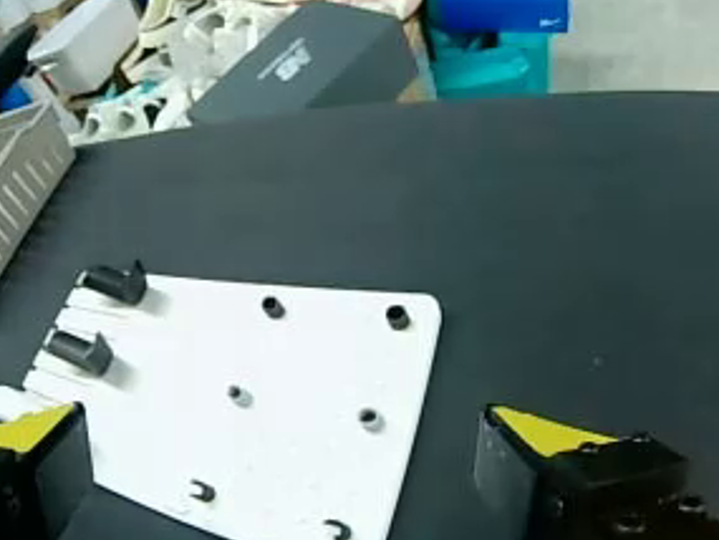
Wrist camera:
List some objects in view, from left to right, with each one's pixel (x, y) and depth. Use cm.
1. black plastic part: [94, 357], 33.1 cm
2. black plastic part: [122, 286], 37.4 cm
3. cardboard box: [321, 54], 79.1 cm
4. teal plastic bin: [518, 64], 110.5 cm

